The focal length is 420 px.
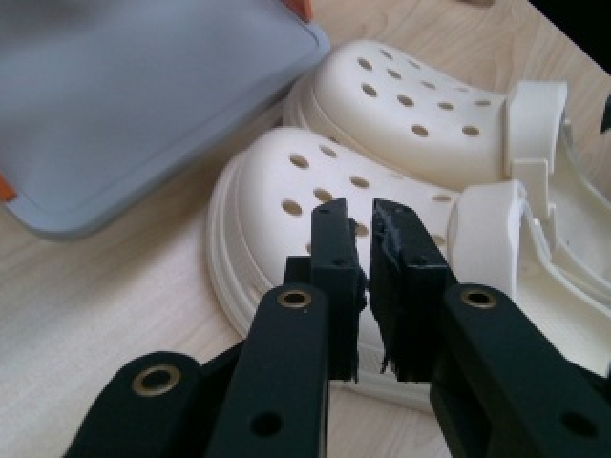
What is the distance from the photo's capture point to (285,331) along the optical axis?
6.3 centimetres

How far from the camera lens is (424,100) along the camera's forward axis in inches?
9.30

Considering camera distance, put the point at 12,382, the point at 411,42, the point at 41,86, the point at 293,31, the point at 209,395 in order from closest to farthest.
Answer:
1. the point at 209,395
2. the point at 12,382
3. the point at 41,86
4. the point at 293,31
5. the point at 411,42

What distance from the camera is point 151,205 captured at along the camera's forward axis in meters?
0.23

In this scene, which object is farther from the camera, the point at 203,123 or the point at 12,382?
the point at 203,123

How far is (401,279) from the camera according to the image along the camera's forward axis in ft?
0.25

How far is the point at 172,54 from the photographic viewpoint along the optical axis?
0.27 meters

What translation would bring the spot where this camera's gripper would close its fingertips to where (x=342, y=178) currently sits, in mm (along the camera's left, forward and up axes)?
(-5, 91, 27)

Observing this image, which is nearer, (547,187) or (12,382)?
(12,382)

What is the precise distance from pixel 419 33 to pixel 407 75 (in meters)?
0.17

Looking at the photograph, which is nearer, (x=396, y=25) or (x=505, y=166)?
(x=505, y=166)

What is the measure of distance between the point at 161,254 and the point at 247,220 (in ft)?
0.22

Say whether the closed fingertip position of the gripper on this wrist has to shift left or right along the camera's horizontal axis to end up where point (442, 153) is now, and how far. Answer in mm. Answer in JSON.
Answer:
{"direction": "right", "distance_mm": 61}

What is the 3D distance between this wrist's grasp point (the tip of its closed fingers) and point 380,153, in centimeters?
12.9

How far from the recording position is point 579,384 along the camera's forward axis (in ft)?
0.17

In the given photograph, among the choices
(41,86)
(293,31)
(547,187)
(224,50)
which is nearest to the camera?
(547,187)

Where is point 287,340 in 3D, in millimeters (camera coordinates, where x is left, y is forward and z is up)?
(3, 61, -16)

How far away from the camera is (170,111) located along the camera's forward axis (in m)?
0.25

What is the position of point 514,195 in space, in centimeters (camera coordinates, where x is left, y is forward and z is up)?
(-9.2, 18.0, 1.5)

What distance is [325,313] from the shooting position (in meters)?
0.07

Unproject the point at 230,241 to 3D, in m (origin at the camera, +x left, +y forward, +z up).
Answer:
(0.035, 0.195, -0.006)

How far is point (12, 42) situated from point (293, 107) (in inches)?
6.40

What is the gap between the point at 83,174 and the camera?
21.7cm

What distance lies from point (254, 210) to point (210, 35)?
6.56 inches

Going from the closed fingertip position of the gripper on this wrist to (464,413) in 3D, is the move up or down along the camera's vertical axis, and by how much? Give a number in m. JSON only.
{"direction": "down", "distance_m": 0.030}

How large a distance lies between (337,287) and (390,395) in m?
0.17

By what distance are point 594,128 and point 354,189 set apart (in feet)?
1.15
